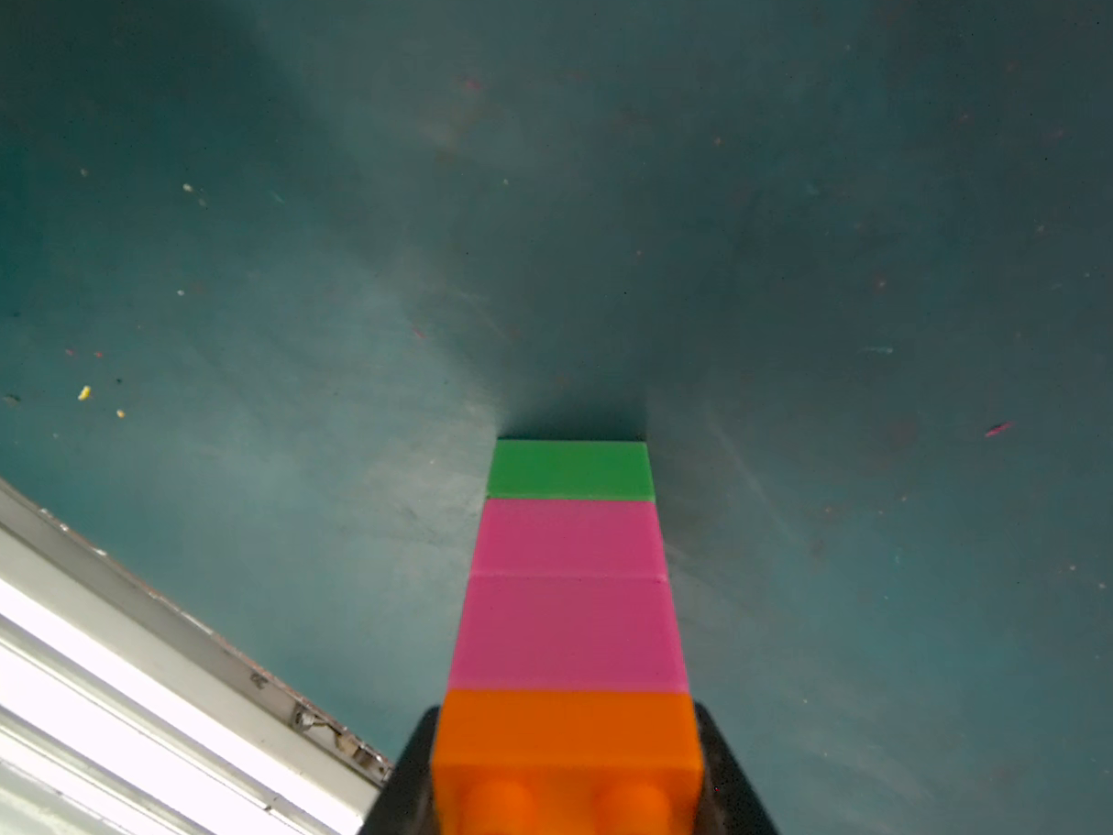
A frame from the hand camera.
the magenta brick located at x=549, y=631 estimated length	1 inch
